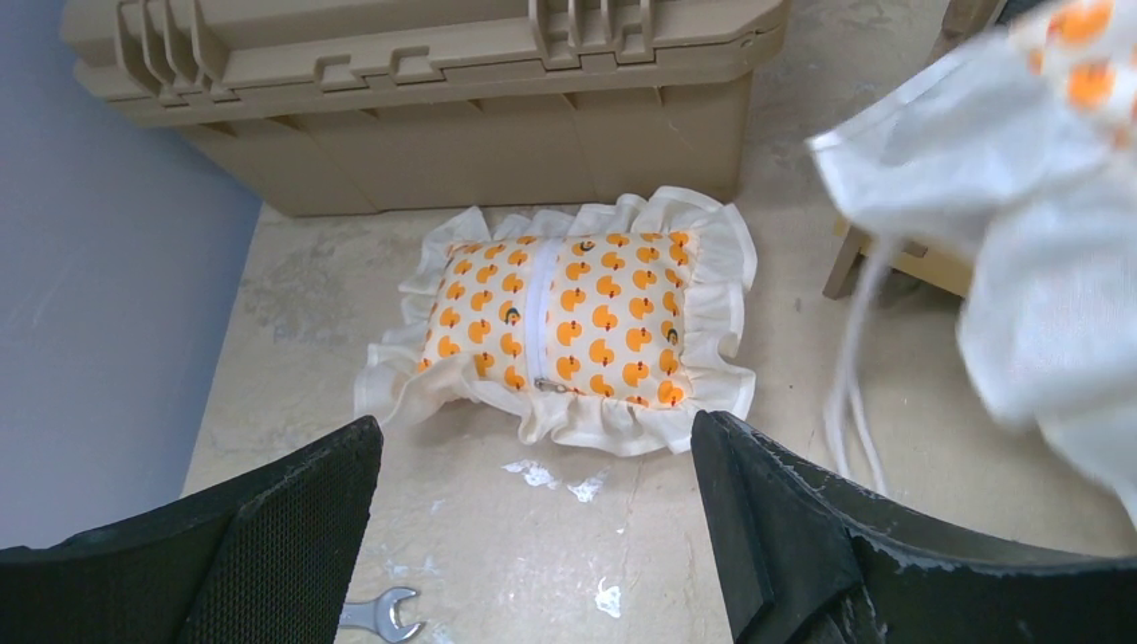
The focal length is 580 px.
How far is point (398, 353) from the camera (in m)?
0.412
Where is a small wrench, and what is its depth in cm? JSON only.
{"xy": [373, 616], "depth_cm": 37.4}
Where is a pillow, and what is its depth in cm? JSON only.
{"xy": [574, 311], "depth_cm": 36.8}
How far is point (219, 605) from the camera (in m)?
0.075
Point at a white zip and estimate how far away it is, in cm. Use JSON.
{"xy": [542, 275], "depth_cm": 38.3}
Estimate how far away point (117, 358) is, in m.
0.425
